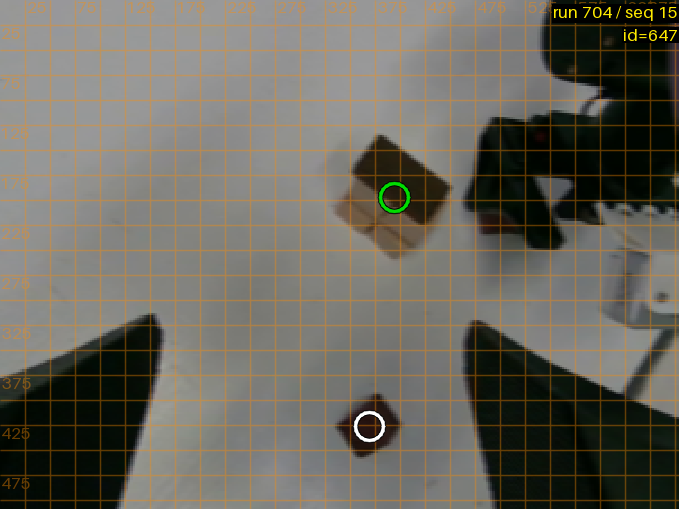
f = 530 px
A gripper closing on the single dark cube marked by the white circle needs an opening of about 4.0 cm.
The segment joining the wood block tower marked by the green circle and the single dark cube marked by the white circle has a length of 16.4 cm.
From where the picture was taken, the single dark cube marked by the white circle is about 38.1 cm away.
